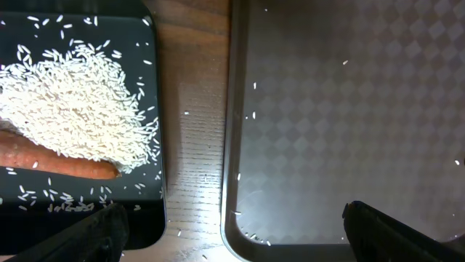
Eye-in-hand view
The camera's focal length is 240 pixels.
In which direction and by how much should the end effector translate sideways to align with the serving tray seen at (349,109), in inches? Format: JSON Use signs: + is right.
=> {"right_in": 4.1}
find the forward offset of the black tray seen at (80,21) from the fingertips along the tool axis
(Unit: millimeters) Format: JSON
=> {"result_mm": 122}
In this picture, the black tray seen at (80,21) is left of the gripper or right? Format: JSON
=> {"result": "left"}
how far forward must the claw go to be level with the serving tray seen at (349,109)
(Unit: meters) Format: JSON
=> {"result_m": 0.129}
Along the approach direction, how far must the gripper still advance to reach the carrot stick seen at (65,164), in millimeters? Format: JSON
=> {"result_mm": 85}
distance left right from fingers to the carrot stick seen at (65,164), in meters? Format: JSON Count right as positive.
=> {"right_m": -0.134}
